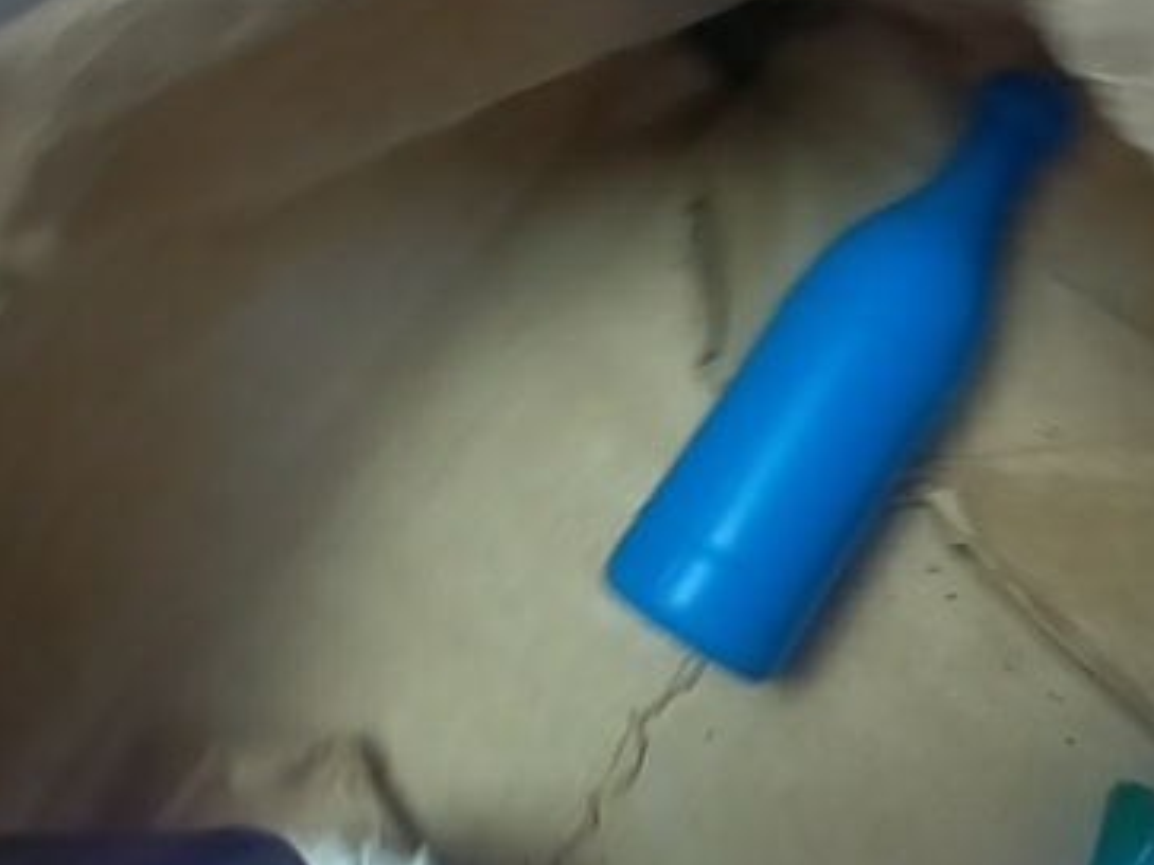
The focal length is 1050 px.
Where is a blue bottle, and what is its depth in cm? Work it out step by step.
Pixel: (729, 564)
Edge pixels: (784, 304), (946, 410)
Apparent size = √((946 - 784)² + (410 - 304)²) = 194 px
Real size ≈ 3.1 cm
Depth = focal length × real size / apparent size = 1050 × 3.1 / 194 = 16.8 cm
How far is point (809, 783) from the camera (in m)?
0.185
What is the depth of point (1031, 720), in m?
0.184
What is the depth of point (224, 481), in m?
0.185
